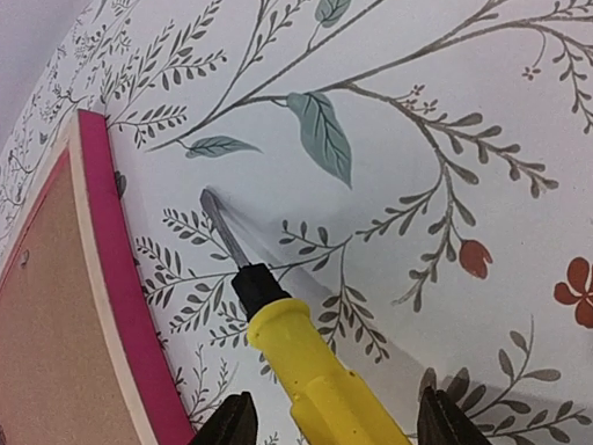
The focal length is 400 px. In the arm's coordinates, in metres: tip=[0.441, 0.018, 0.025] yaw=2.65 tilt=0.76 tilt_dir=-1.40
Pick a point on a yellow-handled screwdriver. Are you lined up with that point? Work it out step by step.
Yellow-handled screwdriver: pixel (326, 403)
Where the gripper would land if lowered vertically: (334, 412)
Offset right in the image ≈ 0.005 m, ignoring height (the point only appears left of the landing spot because of the viewpoint)
Offset up in the image ≈ 0.007 m
Image right, in the arm's axes = (cos(yaw), sin(yaw)) = (cos(2.65), sin(2.65)) = (-0.882, 0.472)
Image up, in the arm's axes = (-sin(yaw), cos(yaw)) = (-0.472, -0.882)
Move = offset right · image right + offset up · image up = 0.005 · (-0.882, 0.472) + 0.007 · (-0.472, -0.882) = (-0.008, -0.004) m
Goal = tip + move = (0.441, 0.018) + (-0.008, -0.004) = (0.433, 0.014) m
Length of the move = √((-0.008)² + (-0.004)²) = 0.009 m
Lined up (within 0.02 m)? 0.009 < 0.02, so yes
